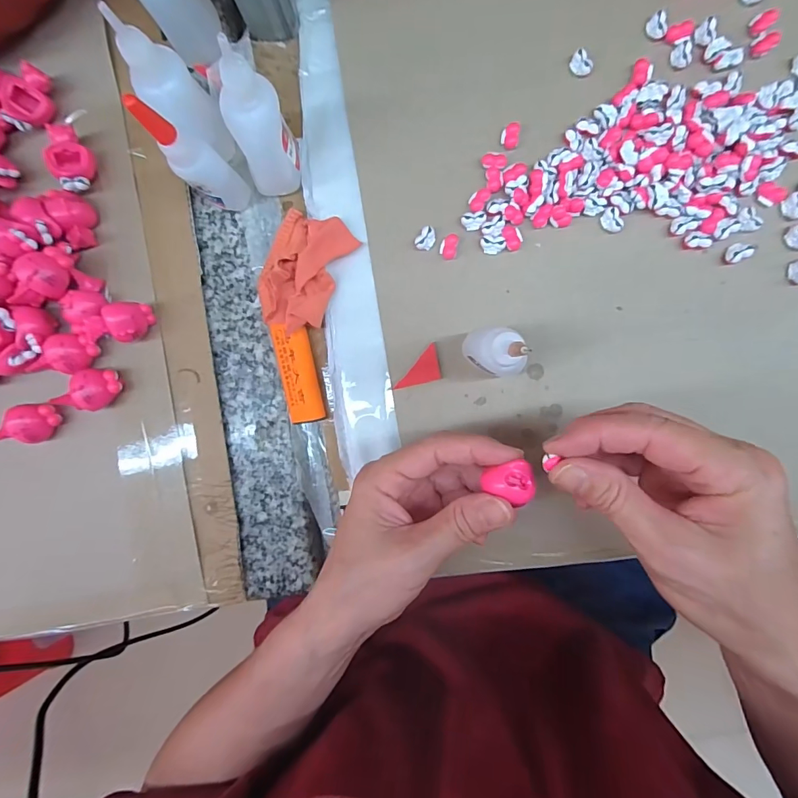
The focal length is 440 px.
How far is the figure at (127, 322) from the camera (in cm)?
27.0
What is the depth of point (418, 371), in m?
0.266
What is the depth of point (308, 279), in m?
0.258
